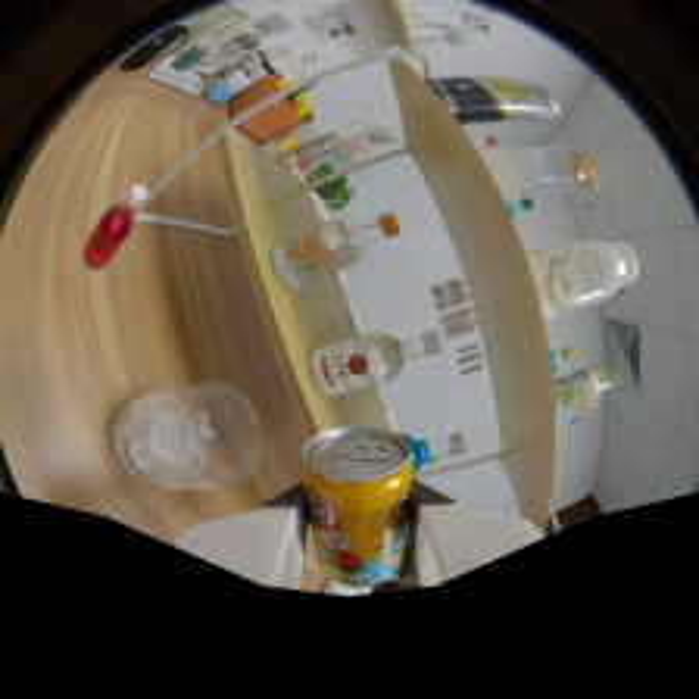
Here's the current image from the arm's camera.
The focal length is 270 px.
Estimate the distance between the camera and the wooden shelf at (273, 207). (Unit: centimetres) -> 22.1
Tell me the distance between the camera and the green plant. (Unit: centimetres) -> 120.9
